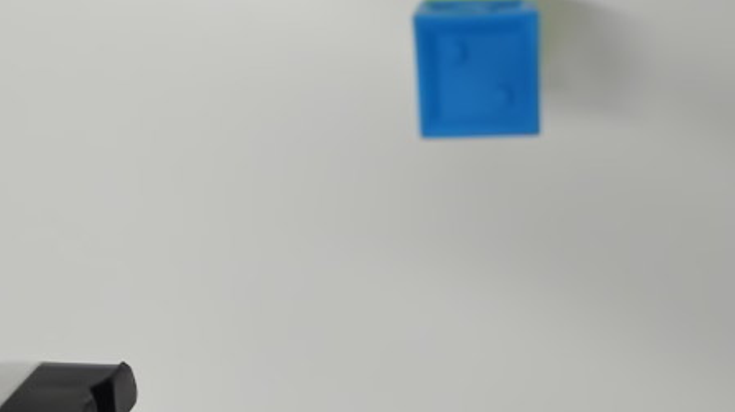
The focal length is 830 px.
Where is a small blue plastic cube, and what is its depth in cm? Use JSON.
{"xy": [477, 45], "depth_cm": 35.7}
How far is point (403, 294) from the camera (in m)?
0.499
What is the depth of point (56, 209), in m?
0.485
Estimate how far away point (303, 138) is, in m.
0.473
